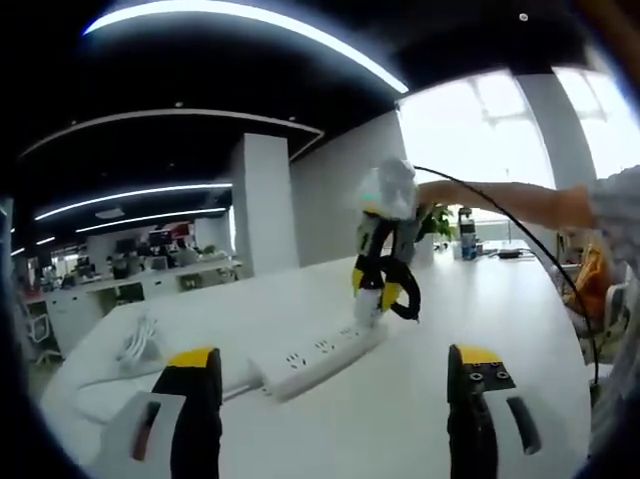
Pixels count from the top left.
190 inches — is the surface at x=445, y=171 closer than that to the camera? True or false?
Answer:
True.
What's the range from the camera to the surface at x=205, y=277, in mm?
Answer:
Its depth is about 3493 millimeters.
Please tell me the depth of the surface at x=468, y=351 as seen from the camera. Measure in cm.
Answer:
Somewhere near 7.8 centimeters.
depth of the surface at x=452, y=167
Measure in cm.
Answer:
Depth: 193.9 centimeters.
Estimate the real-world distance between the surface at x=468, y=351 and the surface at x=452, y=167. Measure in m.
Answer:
Best guess: 2.481 meters.
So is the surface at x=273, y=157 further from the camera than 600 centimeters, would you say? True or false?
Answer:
False.
